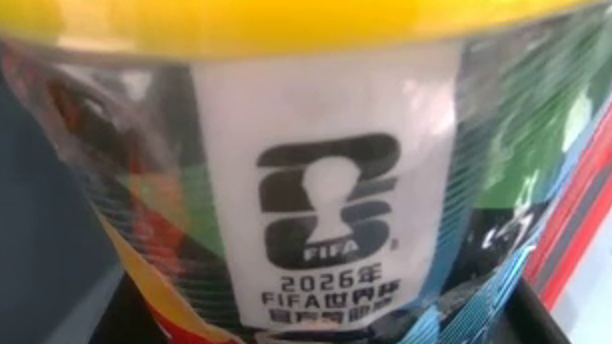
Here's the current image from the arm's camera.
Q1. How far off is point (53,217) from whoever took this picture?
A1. Maybe 33.1 cm.

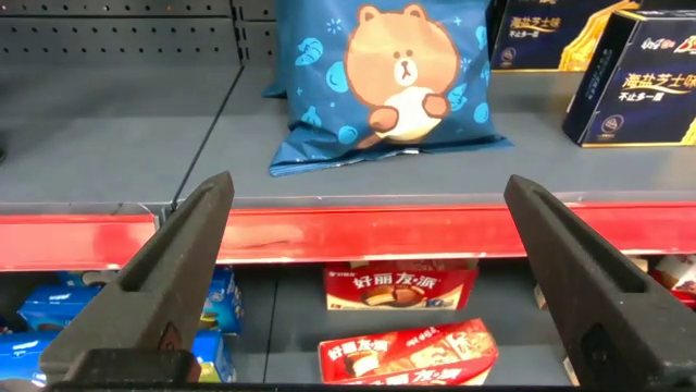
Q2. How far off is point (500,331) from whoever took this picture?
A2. Maybe 64.9 cm.

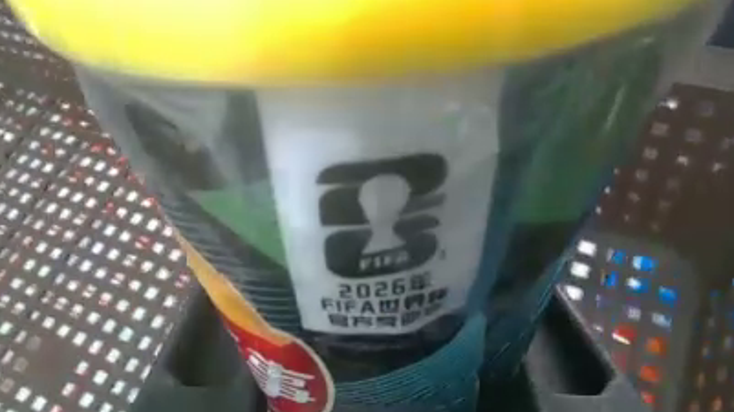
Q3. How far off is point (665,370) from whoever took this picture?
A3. Maybe 22.8 cm.

